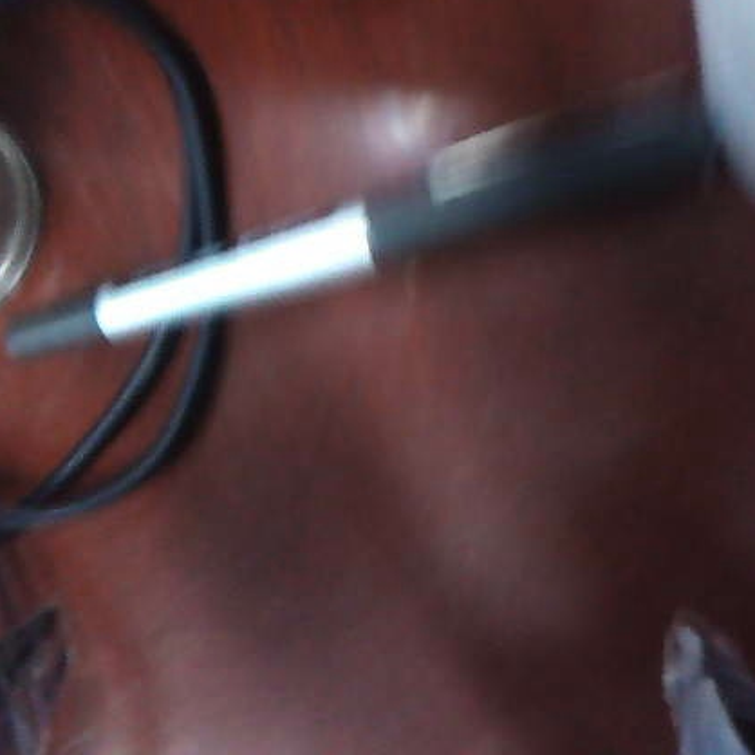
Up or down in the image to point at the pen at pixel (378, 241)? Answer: Up.
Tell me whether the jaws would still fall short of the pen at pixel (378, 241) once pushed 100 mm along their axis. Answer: No.
